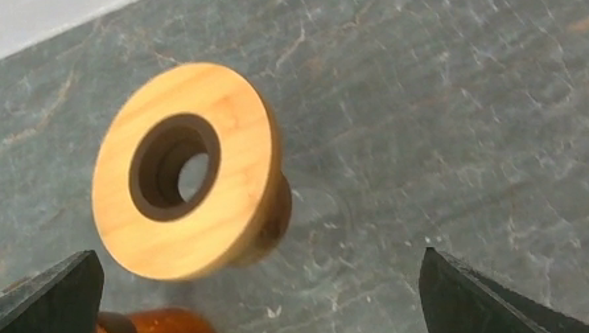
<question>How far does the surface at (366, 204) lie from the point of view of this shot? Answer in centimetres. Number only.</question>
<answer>40</answer>
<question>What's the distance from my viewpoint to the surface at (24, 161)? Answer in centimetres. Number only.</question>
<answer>60</answer>
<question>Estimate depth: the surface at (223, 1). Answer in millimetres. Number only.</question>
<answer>534</answer>
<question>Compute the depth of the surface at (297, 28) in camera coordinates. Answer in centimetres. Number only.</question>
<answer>48</answer>
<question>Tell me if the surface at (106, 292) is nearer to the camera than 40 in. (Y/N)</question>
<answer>Y</answer>
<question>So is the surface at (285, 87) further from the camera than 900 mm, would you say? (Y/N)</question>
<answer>N</answer>
